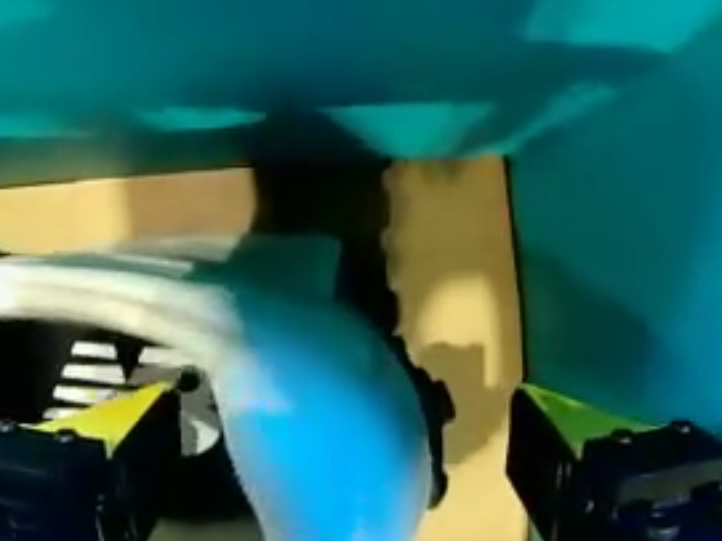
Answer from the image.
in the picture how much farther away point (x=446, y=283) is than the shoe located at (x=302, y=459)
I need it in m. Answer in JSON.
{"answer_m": 0.120}
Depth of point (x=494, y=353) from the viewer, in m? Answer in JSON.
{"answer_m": 0.185}
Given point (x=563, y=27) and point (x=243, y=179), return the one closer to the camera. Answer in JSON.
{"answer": "point (x=563, y=27)"}
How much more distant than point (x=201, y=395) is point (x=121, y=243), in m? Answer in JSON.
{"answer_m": 0.040}
